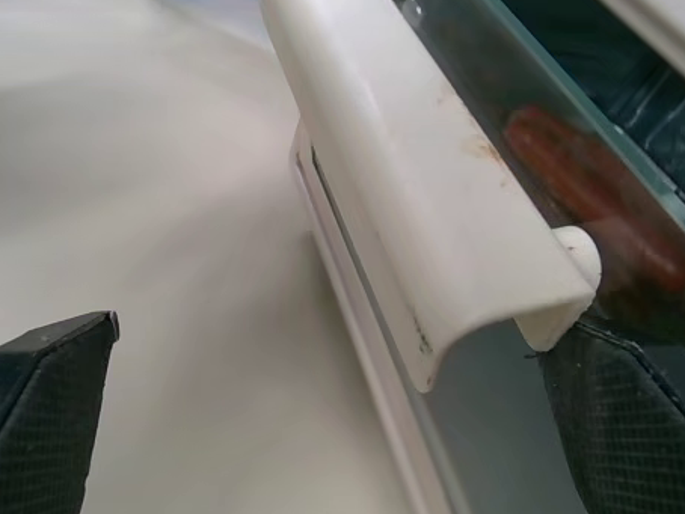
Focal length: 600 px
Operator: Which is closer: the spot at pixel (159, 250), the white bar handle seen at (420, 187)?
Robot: It looks like the white bar handle seen at (420, 187) is nearer.
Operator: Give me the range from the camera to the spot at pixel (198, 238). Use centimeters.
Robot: Around 27 cm.
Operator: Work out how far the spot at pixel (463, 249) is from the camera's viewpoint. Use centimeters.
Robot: About 8 cm.
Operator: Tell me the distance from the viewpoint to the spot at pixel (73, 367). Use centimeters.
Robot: That's 8 cm.
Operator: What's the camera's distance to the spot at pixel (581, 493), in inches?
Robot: The spot at pixel (581, 493) sits about 3 in away.
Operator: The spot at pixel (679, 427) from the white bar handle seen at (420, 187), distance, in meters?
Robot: Approximately 0.04 m.
